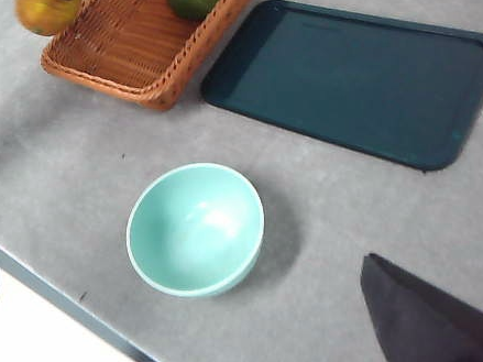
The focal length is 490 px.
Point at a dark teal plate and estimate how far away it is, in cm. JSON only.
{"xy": [392, 89], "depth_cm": 48.4}
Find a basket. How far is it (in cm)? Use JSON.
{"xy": [128, 48], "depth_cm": 63.1}
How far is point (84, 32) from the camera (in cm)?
61.8
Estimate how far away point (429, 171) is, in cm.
43.2
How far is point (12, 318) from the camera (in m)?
0.487
